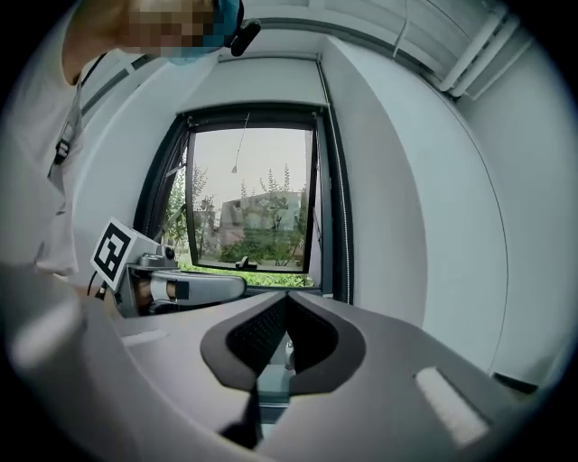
### So which is further, the surface at column 230, row 121 or the surface at column 200, row 297?
surface at column 230, row 121

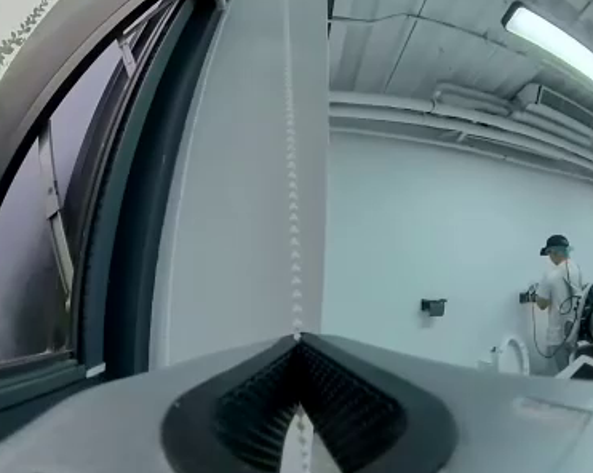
### So which is further, the surface at column 489, row 312 or the surface at column 238, row 286?
surface at column 489, row 312

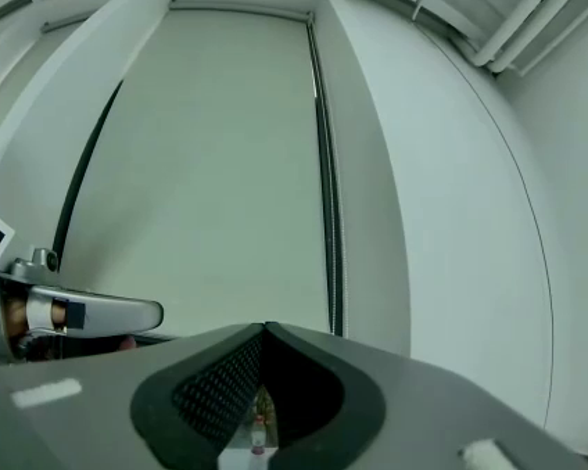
### So which is further, the blind @ column 211, row 165 or the surface at column 395, row 222?
blind @ column 211, row 165

